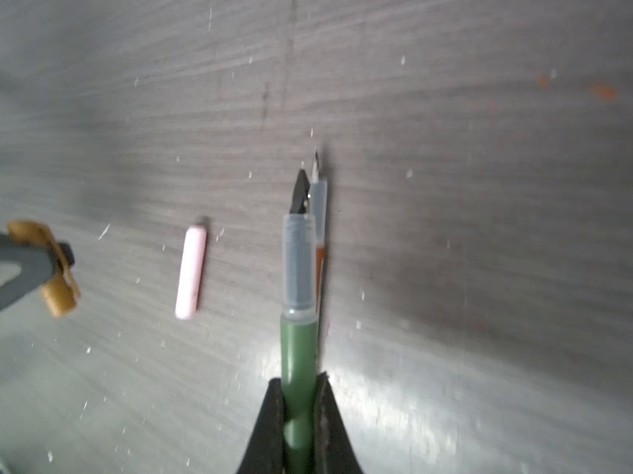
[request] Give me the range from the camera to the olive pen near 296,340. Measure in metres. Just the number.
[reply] 0.078
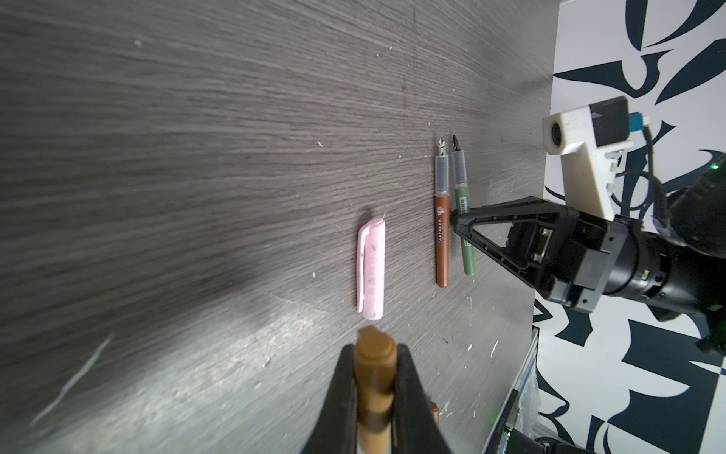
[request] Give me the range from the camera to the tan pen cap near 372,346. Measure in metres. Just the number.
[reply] 0.071
